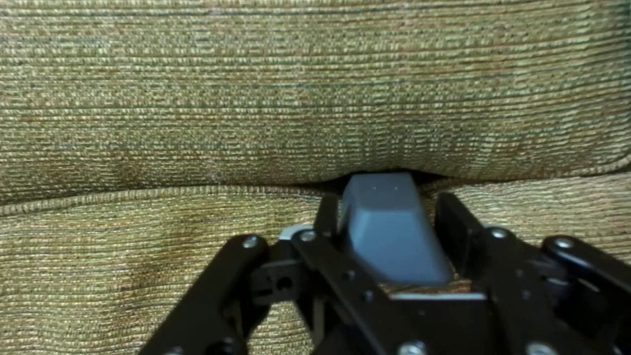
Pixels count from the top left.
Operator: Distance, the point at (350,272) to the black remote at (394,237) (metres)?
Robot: 0.051
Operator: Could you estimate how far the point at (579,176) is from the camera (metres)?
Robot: 0.214
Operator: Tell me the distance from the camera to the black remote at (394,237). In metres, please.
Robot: 0.142
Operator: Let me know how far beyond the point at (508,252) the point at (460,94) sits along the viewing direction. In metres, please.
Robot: 0.065
